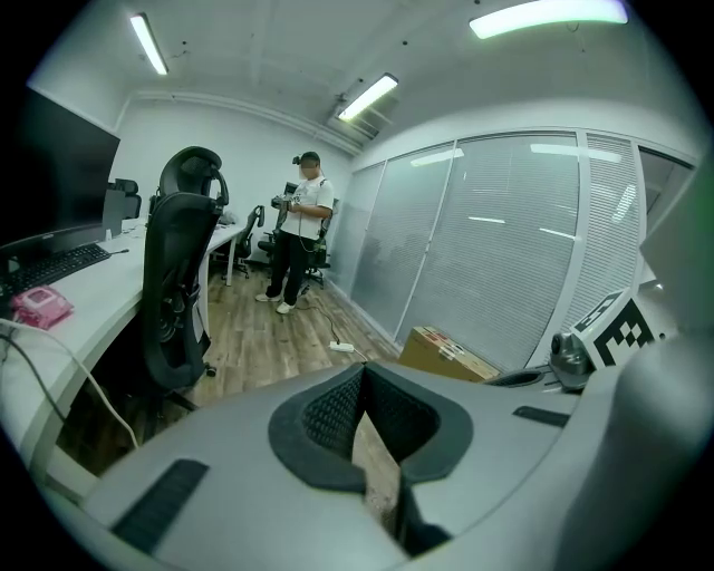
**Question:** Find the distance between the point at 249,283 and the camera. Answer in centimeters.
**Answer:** 225.5 cm

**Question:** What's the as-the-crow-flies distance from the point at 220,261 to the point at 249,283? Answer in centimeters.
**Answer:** 101.8 cm

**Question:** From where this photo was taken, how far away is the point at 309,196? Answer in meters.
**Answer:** 1.566 m

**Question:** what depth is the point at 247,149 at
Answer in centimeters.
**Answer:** 218.9 cm

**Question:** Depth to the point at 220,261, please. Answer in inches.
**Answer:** 100.4 in

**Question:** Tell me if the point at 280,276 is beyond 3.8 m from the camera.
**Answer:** No

